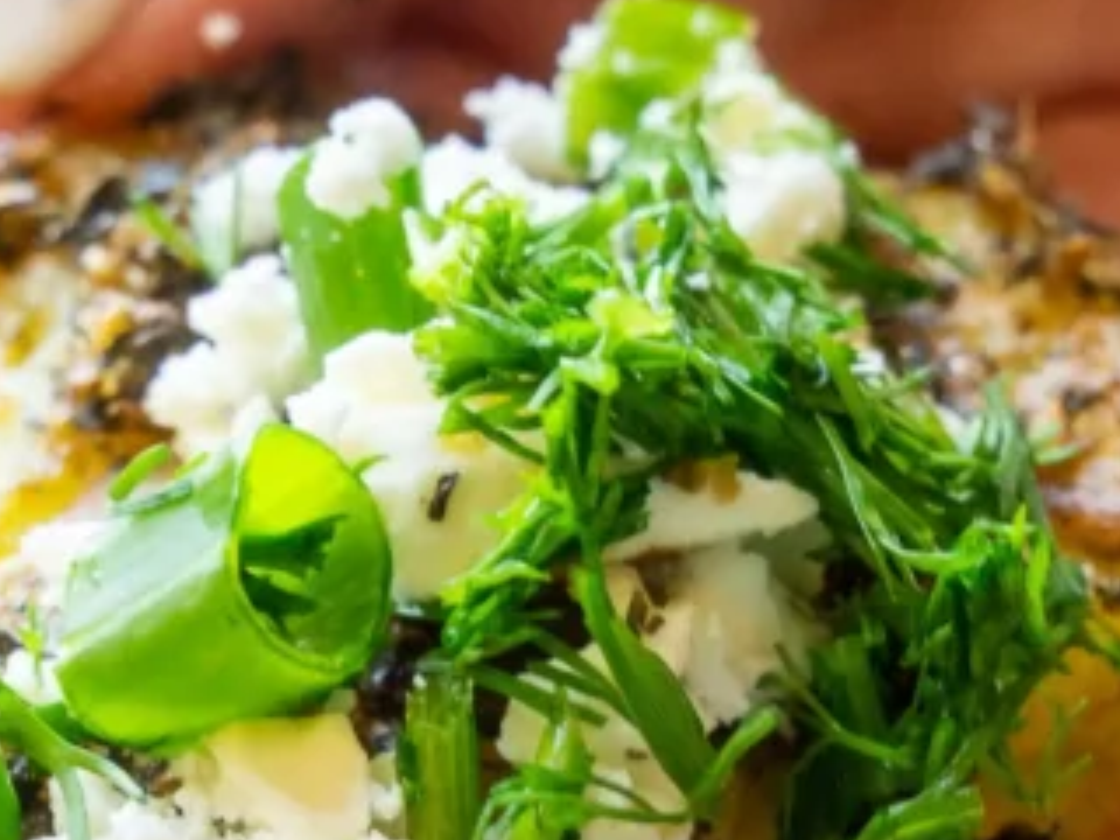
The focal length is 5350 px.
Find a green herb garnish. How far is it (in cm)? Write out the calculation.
Location: (785, 407)
Edge pixels: (498, 204), (1013, 778)
Size in pixels = sqrt((1013 - 498)^2 + (778 - 204)^2) = 771 px
Physical size ≈ 3.3 cm
Depth = focal length * physical size / size in pixels = 5350 * 3.3 / 771 = 22.9 cm
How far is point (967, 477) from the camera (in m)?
0.236
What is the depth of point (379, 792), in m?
0.225
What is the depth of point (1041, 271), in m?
0.264
